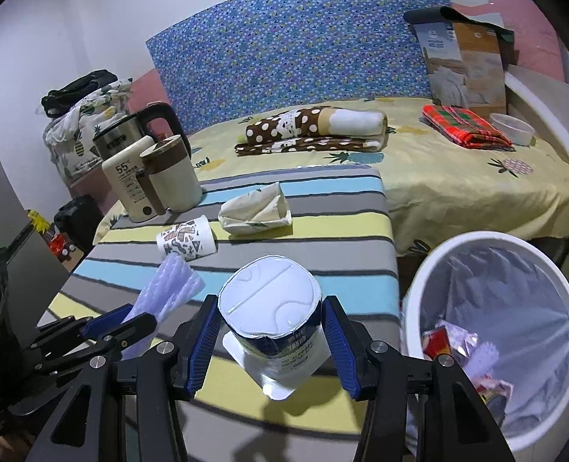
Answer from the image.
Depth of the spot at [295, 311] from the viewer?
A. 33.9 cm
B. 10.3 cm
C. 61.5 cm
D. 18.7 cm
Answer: B
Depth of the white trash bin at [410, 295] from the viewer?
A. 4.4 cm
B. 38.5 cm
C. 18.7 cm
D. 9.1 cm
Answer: C
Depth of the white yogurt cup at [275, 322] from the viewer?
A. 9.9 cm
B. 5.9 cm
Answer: A
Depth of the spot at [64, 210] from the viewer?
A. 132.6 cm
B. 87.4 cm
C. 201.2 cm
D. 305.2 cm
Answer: B
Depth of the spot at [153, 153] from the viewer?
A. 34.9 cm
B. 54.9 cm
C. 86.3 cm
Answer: A
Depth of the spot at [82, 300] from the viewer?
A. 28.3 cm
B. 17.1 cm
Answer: A
